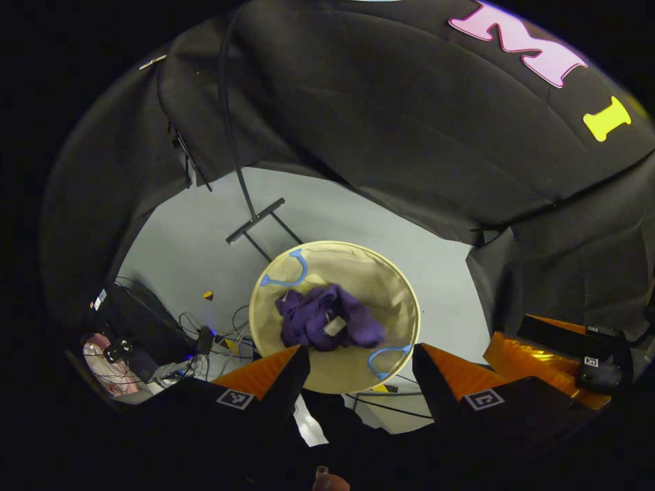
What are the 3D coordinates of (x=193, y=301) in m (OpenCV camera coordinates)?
(-0.545, 0.244, 0.725)

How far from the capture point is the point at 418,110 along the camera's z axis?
1.451 feet

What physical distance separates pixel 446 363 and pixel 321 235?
2.673 feet

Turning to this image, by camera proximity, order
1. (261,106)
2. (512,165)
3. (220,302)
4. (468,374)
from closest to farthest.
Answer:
(468,374) → (512,165) → (261,106) → (220,302)

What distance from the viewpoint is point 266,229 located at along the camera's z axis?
2.861 ft

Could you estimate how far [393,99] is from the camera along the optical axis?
0.440m

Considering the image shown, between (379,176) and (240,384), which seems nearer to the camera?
(240,384)

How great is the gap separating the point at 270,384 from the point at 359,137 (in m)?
0.718

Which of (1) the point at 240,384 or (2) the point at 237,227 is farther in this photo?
(2) the point at 237,227

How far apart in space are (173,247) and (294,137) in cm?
73.2

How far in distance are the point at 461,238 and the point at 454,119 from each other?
0.705 m

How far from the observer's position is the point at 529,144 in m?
0.339

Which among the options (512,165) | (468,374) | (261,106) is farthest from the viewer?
(261,106)

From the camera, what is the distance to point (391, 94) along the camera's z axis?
1.387 feet

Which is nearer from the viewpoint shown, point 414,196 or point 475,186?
point 475,186

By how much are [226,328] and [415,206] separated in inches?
36.58

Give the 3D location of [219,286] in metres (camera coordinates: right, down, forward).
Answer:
(-0.426, 0.176, 0.761)

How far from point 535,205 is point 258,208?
1.132 m

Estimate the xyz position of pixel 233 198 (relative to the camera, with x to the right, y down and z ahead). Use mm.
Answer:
(-443, -242, 924)

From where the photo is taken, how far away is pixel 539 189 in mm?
444

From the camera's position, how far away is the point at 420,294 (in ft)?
2.826

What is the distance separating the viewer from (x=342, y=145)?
2.202 feet

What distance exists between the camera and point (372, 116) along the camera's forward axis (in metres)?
0.521
